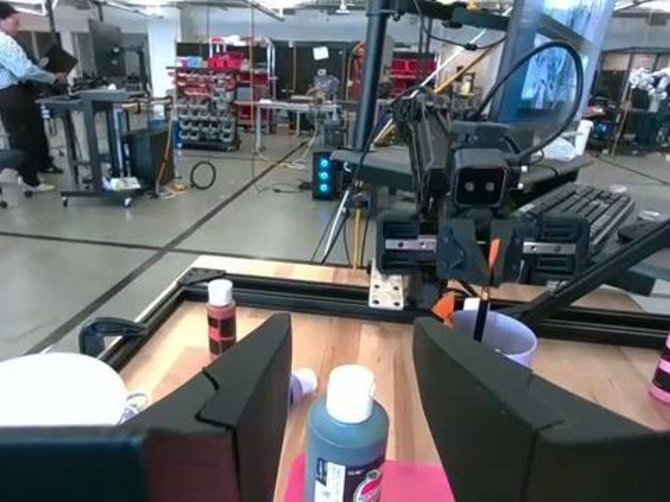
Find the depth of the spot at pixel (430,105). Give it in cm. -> 66 centimeters.
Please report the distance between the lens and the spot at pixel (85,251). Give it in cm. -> 298 centimeters.
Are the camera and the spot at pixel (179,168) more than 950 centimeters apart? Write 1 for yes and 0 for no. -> 0
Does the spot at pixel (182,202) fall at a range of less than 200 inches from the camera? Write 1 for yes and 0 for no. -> 1
